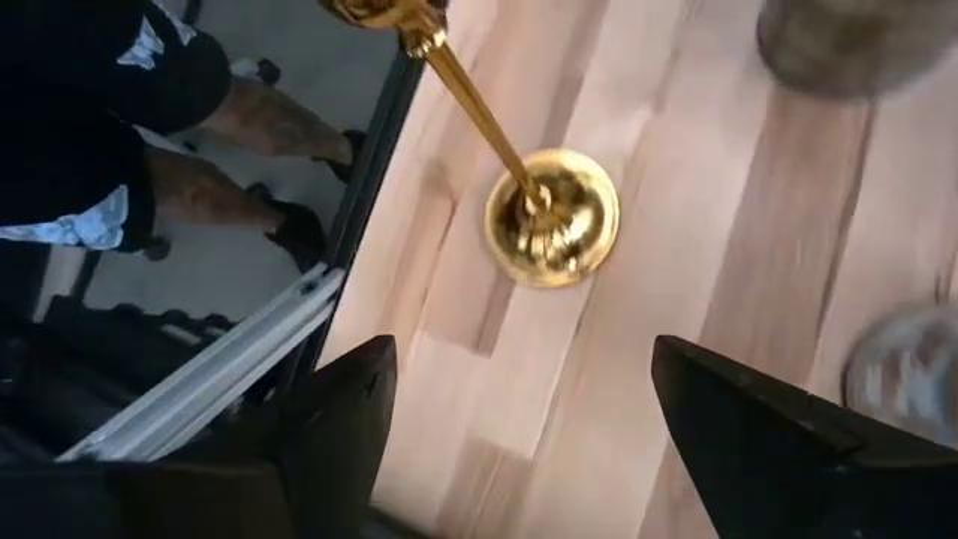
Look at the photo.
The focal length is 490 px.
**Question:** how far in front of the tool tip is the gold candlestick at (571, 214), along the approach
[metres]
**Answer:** 0.137 metres.

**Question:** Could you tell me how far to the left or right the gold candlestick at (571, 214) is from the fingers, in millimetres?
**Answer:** Right: 29 millimetres.

